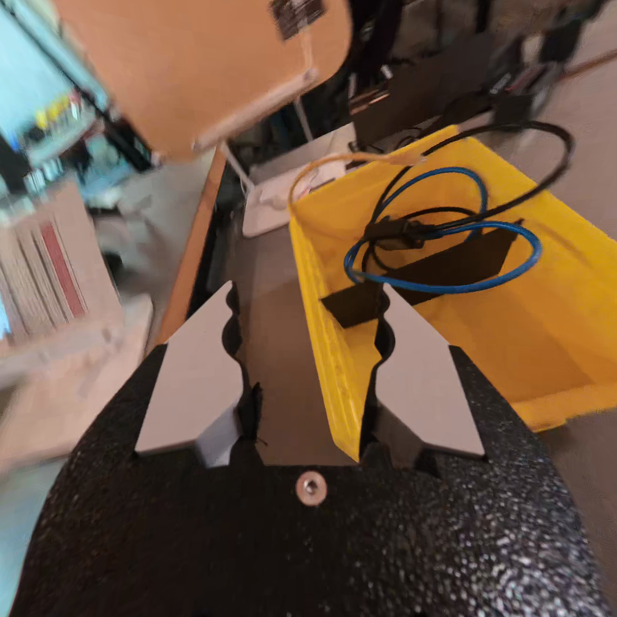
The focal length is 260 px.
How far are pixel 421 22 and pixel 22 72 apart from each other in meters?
4.255

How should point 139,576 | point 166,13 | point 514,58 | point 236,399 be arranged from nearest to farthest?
point 139,576
point 236,399
point 166,13
point 514,58

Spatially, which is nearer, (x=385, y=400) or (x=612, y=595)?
(x=385, y=400)

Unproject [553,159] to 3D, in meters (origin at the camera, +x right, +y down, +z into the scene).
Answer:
(0.318, -0.193, 0.336)

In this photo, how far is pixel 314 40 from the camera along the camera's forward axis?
0.357m

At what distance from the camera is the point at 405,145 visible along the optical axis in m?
0.517

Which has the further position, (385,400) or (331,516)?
(385,400)

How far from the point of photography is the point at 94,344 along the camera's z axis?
0.298 metres

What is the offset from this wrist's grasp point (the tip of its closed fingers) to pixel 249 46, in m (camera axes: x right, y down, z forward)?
(-0.081, -0.344, 0.203)

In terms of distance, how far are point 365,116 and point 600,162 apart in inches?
15.34

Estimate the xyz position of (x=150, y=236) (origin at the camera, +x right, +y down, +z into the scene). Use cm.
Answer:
(-27.6, -12.7, 45.2)

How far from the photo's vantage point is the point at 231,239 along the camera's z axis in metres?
0.545

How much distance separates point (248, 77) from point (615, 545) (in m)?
0.604

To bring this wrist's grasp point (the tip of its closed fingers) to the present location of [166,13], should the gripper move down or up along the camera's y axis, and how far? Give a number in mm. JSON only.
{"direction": "up", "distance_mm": 363}

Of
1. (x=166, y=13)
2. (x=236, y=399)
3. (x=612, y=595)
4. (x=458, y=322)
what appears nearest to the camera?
(x=236, y=399)

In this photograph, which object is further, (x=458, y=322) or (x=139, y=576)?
(x=458, y=322)

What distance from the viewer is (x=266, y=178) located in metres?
0.615

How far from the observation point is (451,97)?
0.496 meters

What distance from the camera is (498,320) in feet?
0.867

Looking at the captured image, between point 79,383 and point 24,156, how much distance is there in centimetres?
160.4

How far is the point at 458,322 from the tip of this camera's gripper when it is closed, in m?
0.207

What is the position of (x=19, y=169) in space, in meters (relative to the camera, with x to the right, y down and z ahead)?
(-1.318, -0.632, 1.180)

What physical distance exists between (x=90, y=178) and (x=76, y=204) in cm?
375.8

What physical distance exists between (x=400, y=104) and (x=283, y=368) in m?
0.559

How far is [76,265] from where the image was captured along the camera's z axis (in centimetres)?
32.6

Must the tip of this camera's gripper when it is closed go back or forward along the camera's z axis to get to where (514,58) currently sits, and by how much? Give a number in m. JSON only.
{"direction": "forward", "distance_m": 0.220}

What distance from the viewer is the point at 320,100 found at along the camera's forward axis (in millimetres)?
1771
